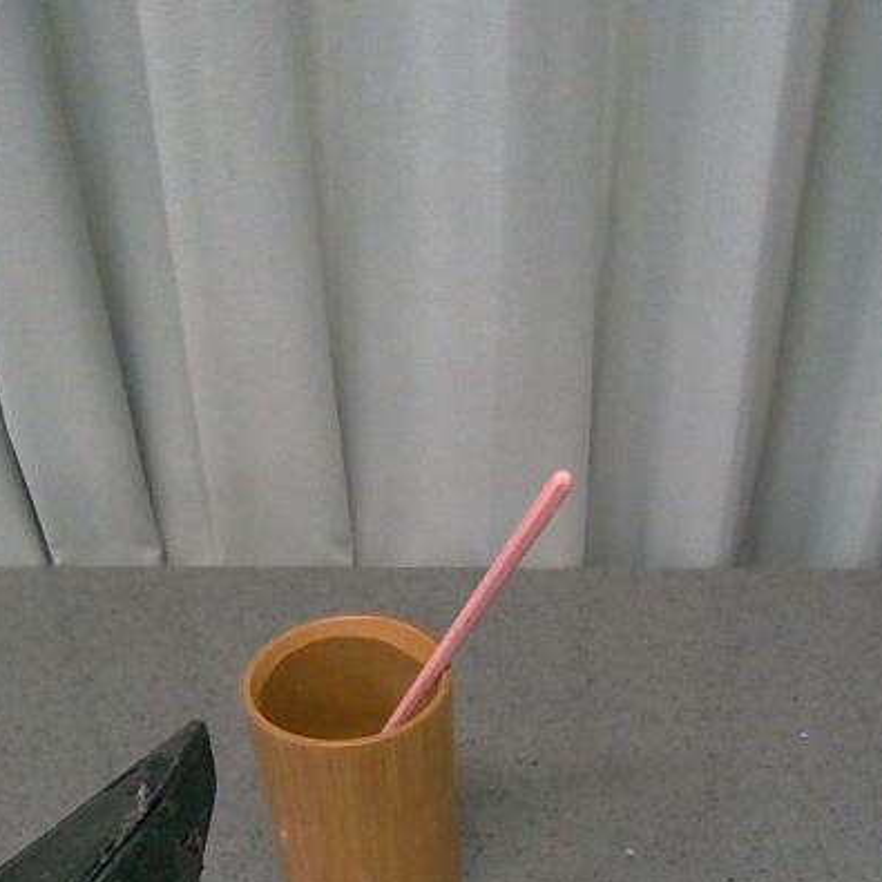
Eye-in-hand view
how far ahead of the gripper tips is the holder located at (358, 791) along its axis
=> About 16.1 cm
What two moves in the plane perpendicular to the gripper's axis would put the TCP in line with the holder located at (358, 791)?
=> Left: 5.6 cm, then down: 17.1 cm
